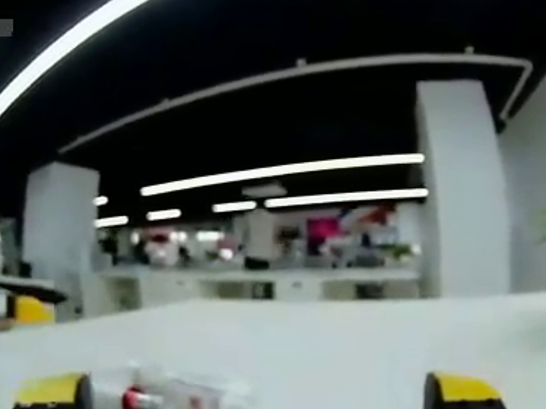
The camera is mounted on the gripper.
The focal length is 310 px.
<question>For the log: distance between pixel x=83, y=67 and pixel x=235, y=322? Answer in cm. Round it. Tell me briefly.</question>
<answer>The distance of pixel x=83, y=67 from pixel x=235, y=322 is about 323 cm.</answer>
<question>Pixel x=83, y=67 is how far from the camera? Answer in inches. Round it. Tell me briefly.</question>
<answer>The camera is separated from pixel x=83, y=67 by 105 in.</answer>
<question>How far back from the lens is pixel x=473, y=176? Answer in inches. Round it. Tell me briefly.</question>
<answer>In camera coordinates, pixel x=473, y=176 has a depth of 98 in.</answer>
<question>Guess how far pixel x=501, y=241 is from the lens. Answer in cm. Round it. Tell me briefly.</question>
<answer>Relative to the camera, pixel x=501, y=241 sits at a depth of 229 cm.</answer>
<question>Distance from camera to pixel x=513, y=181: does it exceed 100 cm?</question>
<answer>yep</answer>
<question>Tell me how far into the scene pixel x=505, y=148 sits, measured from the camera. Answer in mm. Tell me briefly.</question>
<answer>The range from the camera to pixel x=505, y=148 is 3318 mm.</answer>
